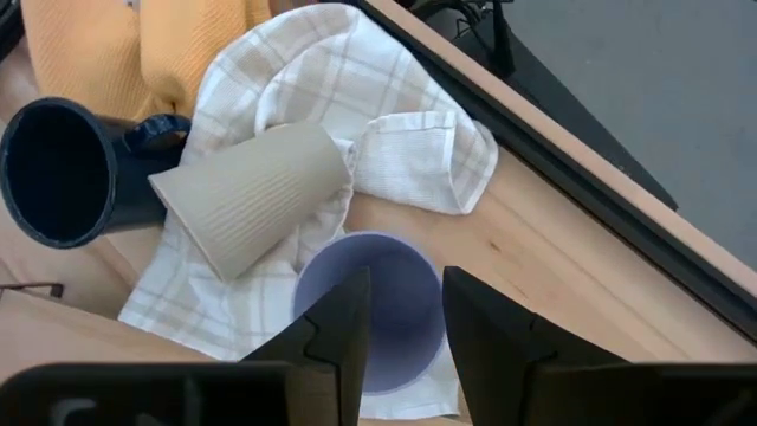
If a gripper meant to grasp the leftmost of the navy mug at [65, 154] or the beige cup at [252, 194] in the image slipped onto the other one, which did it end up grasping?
The beige cup.
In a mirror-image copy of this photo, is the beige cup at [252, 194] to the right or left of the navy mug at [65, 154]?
Left.
